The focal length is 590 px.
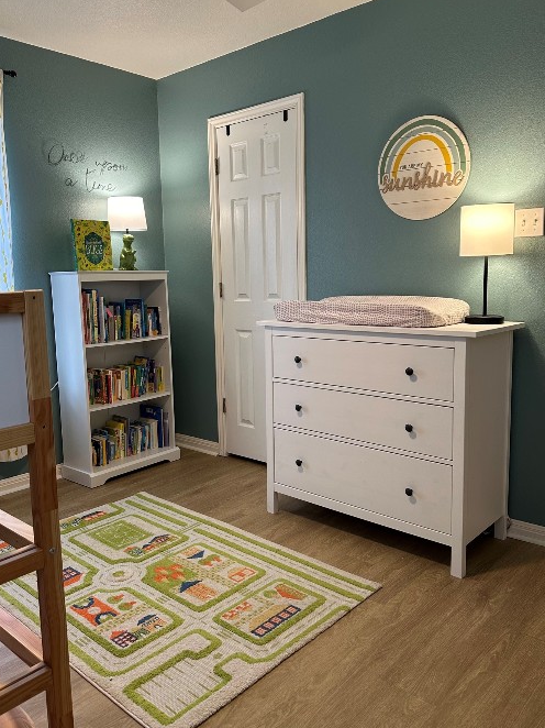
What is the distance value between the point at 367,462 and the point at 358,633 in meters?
0.75

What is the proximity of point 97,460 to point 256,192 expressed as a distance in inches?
74.4

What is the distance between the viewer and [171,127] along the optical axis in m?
4.01

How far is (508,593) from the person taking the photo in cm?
228

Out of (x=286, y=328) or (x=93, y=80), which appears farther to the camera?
(x=93, y=80)

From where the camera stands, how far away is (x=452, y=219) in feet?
9.15

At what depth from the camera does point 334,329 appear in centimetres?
261

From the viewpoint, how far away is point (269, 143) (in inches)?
137

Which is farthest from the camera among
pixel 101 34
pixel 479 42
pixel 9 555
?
pixel 101 34

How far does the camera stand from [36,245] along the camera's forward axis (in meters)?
3.50

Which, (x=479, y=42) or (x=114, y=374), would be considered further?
(x=114, y=374)

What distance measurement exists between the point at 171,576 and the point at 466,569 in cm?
120

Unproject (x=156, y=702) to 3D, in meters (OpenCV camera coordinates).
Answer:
(-0.34, 0.98, 1.76)

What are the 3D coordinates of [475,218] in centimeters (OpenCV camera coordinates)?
(84, -60, 244)

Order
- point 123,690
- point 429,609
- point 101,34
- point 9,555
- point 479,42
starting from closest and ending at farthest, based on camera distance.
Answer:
point 9,555 < point 123,690 < point 429,609 < point 479,42 < point 101,34

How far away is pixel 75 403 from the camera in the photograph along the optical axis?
3532 millimetres

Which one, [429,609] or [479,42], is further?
[479,42]

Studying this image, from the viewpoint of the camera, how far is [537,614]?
2.15 metres

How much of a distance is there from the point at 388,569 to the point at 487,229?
1449mm

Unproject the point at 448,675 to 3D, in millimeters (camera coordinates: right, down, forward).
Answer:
(535, 944, 1848)

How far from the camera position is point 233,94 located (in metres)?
3.61

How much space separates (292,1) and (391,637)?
9.40 feet

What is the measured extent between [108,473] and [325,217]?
198 cm
